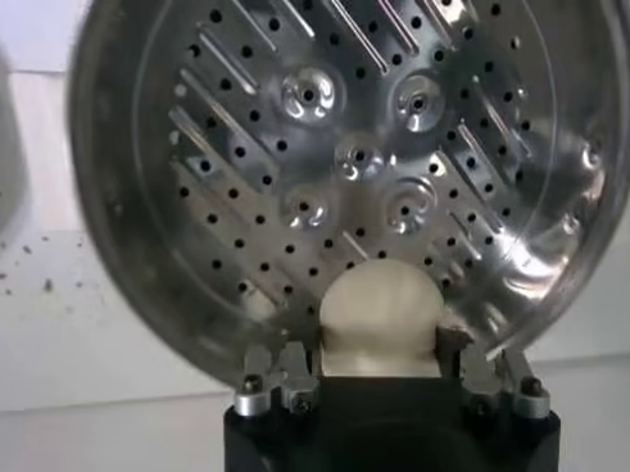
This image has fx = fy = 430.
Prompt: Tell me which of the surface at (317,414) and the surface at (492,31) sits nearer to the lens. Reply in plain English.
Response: The surface at (317,414), by the look of it.

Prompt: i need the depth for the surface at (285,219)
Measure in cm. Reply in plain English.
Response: Roughly 30.1 cm from the viewpoint.

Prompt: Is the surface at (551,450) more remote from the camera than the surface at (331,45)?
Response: no

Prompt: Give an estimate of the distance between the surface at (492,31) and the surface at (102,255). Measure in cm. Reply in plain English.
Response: Somewhere around 26.4 cm.

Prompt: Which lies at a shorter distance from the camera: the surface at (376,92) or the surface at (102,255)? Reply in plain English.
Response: That would be the surface at (102,255).

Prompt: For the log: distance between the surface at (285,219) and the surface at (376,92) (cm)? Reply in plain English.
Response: Close to 10.5 cm.

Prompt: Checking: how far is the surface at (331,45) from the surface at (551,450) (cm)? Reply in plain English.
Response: Estimated: 23.9 cm.

